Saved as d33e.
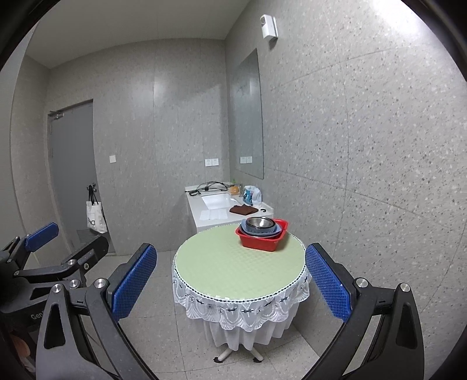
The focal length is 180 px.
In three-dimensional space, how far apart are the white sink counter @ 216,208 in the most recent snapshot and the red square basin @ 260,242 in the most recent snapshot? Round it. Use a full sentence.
The distance of the white sink counter @ 216,208 in the most recent snapshot from the red square basin @ 260,242 in the most recent snapshot is about 83 cm.

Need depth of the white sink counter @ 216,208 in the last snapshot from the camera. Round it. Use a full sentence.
Seen from the camera, the white sink counter @ 216,208 in the last snapshot lies at a depth of 154 cm.

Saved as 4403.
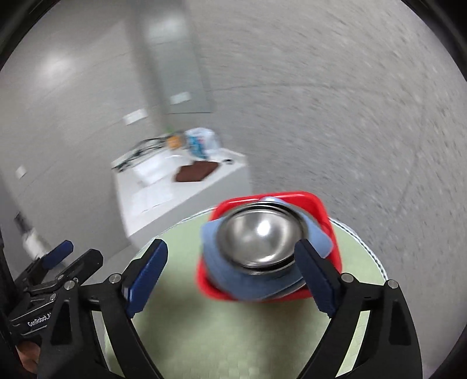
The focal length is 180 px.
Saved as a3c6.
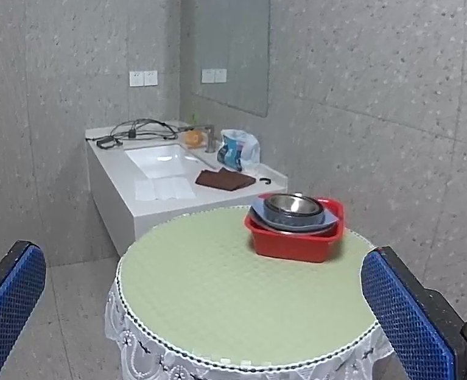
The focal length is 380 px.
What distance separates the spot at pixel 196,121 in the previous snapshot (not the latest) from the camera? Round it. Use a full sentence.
The range from the camera to the spot at pixel 196,121 in the previous snapshot (not the latest) is 100 cm.

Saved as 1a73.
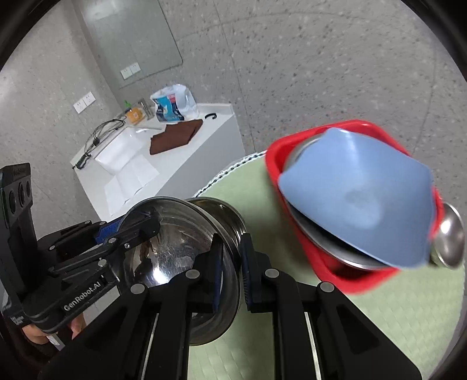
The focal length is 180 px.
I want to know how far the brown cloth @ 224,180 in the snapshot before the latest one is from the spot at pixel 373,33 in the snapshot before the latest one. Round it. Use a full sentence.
Measured point to point, the brown cloth @ 224,180 in the snapshot before the latest one and the spot at pixel 373,33 in the snapshot before the latest one are 85 cm apart.

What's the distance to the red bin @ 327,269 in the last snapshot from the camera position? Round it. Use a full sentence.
Measured from the camera, the red bin @ 327,269 in the last snapshot is 13 cm away.

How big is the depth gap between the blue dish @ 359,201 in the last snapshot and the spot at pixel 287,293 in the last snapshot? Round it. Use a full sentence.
The difference in camera distance, the blue dish @ 359,201 in the last snapshot minus the spot at pixel 287,293 in the last snapshot, is 12 cm.

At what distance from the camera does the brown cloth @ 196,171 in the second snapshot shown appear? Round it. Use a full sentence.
Along the camera's viewing axis, the brown cloth @ 196,171 in the second snapshot shown is 83 cm out.

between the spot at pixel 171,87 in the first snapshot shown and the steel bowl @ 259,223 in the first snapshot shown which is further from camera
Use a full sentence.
Comparing how far the spot at pixel 171,87 in the first snapshot shown and the steel bowl @ 259,223 in the first snapshot shown are from the camera, the farther is the spot at pixel 171,87 in the first snapshot shown.

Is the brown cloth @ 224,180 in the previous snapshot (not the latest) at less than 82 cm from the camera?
no

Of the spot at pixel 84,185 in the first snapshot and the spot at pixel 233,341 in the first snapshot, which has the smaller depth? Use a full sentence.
Of the spot at pixel 233,341 in the first snapshot and the spot at pixel 84,185 in the first snapshot, the one nearer the lens is the spot at pixel 233,341 in the first snapshot.

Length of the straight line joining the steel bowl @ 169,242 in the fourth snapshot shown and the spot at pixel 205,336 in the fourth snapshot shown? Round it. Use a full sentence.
A straight line from the steel bowl @ 169,242 in the fourth snapshot shown to the spot at pixel 205,336 in the fourth snapshot shown would be 9 cm long.

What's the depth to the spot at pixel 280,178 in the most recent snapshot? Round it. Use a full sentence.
The spot at pixel 280,178 in the most recent snapshot has a depth from the camera of 18 cm.

